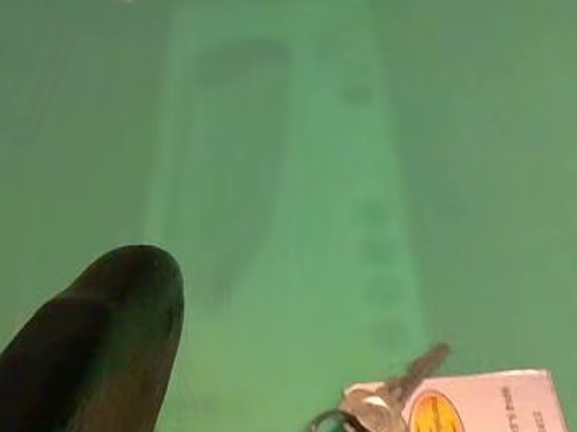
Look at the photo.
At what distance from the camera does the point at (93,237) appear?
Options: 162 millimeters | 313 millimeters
313 millimeters
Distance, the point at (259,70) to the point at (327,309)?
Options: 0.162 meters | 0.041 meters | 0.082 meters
0.162 meters
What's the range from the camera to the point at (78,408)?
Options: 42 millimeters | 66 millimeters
66 millimeters
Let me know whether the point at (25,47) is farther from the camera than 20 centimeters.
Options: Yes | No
Yes
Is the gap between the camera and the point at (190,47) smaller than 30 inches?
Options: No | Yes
Yes
